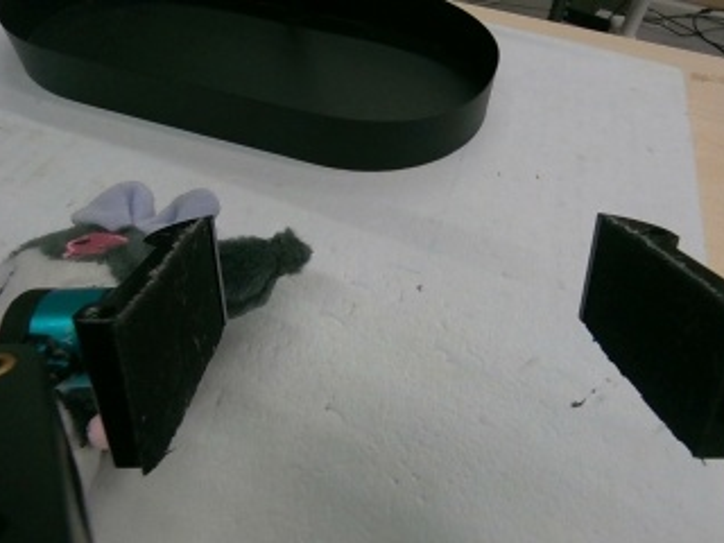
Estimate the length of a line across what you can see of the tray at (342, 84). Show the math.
Actual span ≈ 25.4 cm
Edges: (41, 84), (489, 84)
Span in pixels = 489 − 41 = 448 px
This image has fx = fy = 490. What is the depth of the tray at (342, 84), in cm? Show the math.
Depth = focal length × actual span ÷ span in pixels = 490 × 25.4 ÷ 448 = 27.8 cm
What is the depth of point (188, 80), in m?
0.295
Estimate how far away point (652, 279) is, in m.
0.086
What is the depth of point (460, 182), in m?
0.249
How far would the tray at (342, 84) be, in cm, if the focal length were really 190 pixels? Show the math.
Depth = focal length × actual span ÷ span in pixels = 190 × 25.4 ÷ 448 = 10.8 cm
